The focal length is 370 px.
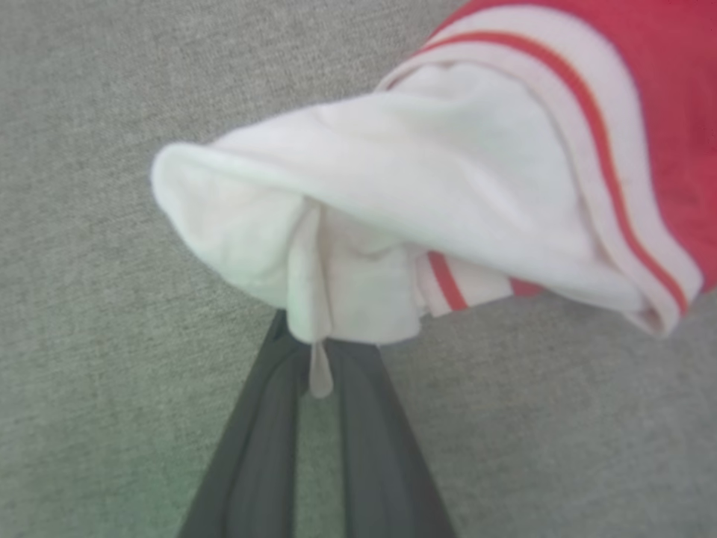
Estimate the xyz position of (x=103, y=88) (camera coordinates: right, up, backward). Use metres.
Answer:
(-0.082, 0.058, -0.108)

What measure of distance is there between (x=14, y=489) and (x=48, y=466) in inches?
0.55

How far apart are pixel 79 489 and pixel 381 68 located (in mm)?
150

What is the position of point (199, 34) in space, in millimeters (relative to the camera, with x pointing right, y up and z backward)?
(-51, 75, -109)

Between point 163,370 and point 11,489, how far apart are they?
60 millimetres

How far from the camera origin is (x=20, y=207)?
10.4cm

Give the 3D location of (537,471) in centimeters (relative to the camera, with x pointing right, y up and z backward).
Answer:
(4.7, -5.3, -9.8)

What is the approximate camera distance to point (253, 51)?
108 millimetres

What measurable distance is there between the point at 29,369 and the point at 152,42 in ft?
0.358

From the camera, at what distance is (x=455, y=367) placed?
0.325 ft

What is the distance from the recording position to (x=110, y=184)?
0.104m

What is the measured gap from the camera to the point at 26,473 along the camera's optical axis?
0.317 feet

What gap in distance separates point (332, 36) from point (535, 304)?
97mm

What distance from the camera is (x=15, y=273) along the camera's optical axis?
0.103 metres

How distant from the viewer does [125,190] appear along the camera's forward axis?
10.4 cm

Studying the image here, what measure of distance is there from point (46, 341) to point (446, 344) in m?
0.115

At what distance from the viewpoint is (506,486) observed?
0.321 feet

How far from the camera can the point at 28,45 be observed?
11.2 centimetres
